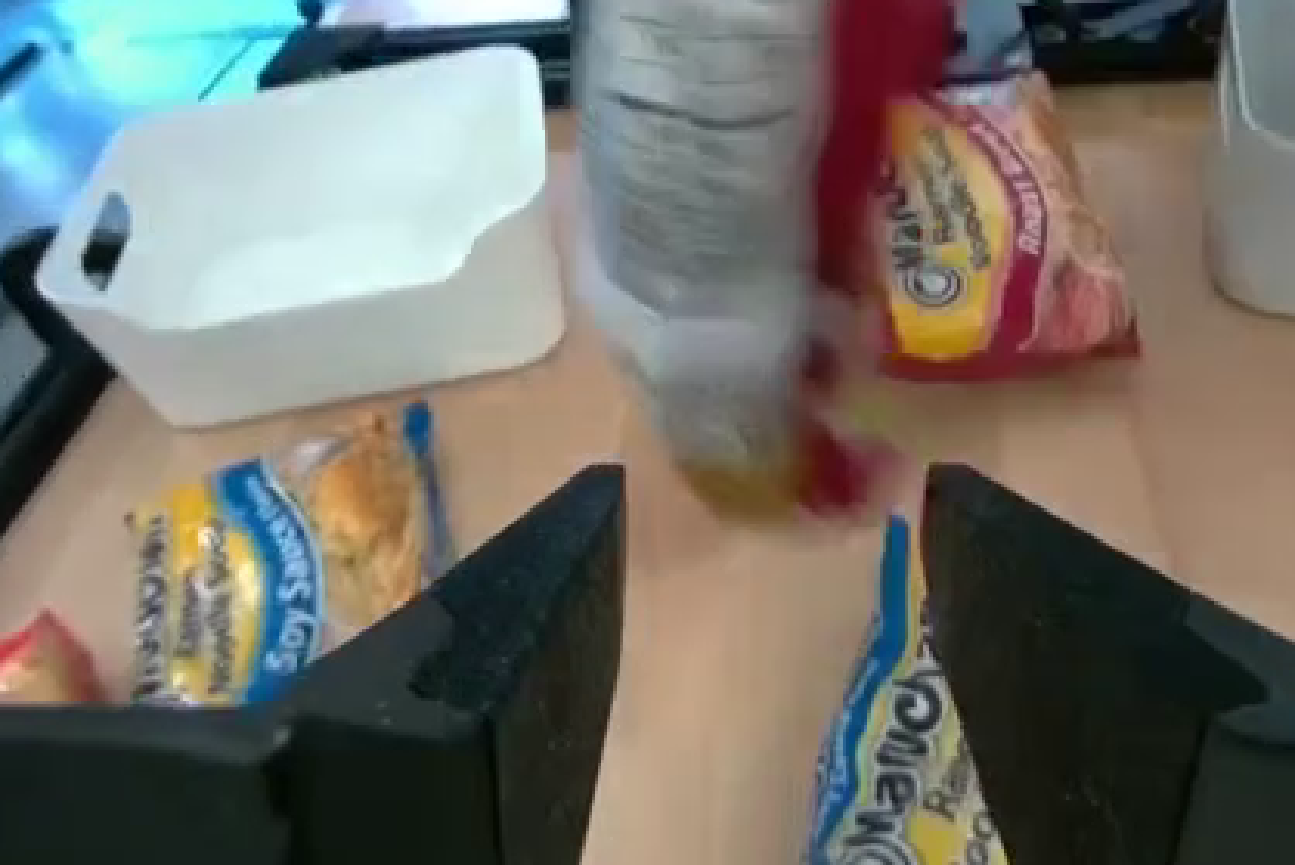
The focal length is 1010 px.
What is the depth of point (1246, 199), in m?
0.370
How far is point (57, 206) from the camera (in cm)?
222.6
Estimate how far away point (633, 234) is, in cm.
11.3
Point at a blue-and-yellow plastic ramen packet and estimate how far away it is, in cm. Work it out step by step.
Location: (292, 547)
Opposite edges: (137, 624), (442, 509)
Span in pixels = √((442 - 137)² + (624 - 509)²) = 326 px
Actual span ≈ 10.2 cm
Depth = focal length × actual span / span in pixels = 1010 × 10.2 / 326 = 31.6 cm
